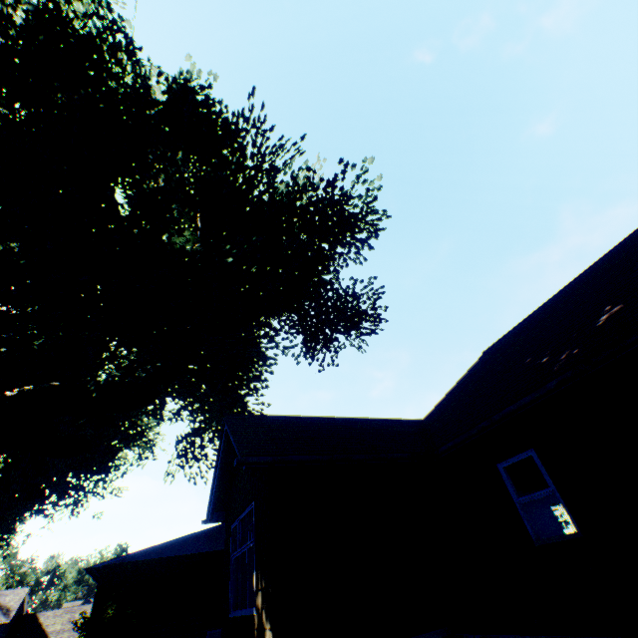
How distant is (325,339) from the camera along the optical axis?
16.6 metres

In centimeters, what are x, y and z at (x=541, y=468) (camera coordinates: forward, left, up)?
(661, -461, -309)

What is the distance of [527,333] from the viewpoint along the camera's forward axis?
34.9 feet

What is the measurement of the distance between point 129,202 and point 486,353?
15.7 m

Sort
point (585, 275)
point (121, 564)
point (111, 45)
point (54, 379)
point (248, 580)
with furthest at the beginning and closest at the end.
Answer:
point (121, 564) → point (54, 379) → point (111, 45) → point (585, 275) → point (248, 580)

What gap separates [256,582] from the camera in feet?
22.3

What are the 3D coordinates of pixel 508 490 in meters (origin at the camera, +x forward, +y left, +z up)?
(7.17, -4.27, -3.87)

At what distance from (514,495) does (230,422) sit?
24.5ft

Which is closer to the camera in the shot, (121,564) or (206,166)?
(206,166)

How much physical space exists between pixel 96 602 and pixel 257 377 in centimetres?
1780

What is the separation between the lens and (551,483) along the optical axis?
21.0 ft

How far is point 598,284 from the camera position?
342 inches

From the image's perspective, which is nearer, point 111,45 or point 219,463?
point 219,463

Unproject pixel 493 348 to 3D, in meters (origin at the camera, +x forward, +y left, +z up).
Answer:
(13.06, -7.16, -1.20)

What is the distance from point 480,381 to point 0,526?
20572mm

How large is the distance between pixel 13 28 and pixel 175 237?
9.22 meters

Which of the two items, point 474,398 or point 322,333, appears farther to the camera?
point 322,333

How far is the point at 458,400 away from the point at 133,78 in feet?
64.7

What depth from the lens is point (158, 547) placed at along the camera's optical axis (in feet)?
76.0

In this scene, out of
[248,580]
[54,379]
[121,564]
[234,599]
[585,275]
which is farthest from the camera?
[121,564]

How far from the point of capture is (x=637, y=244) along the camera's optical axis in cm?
867

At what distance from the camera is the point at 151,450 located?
85.4ft

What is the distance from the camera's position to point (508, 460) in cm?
726
